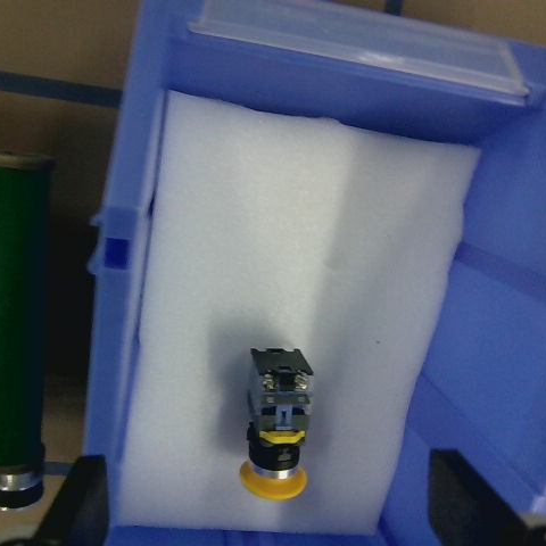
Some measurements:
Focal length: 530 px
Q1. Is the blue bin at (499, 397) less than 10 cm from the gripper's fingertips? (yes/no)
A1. no

